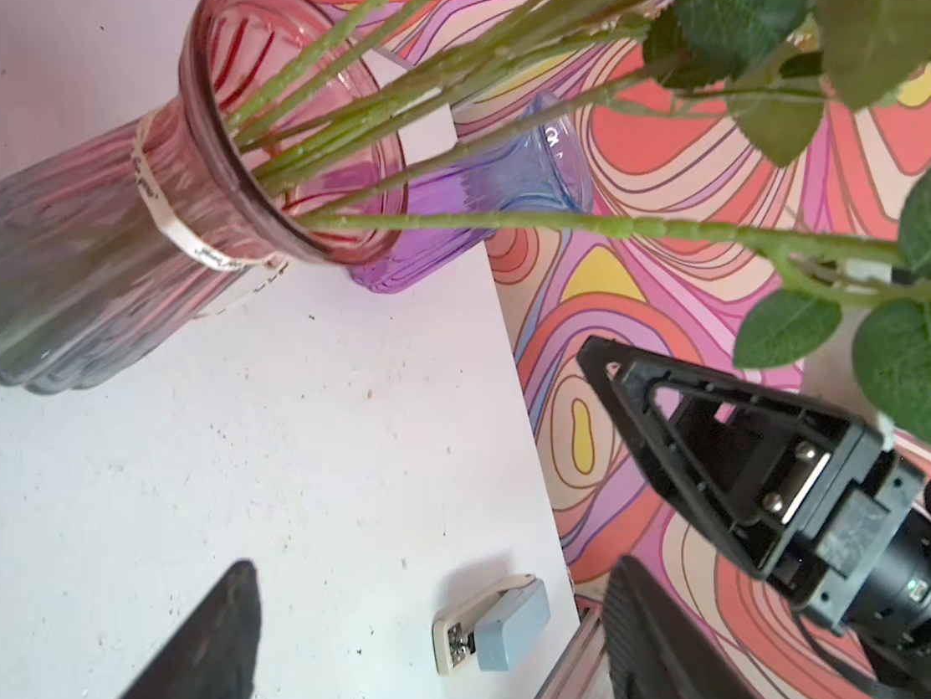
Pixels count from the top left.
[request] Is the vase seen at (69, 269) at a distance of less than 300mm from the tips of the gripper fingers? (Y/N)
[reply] Y
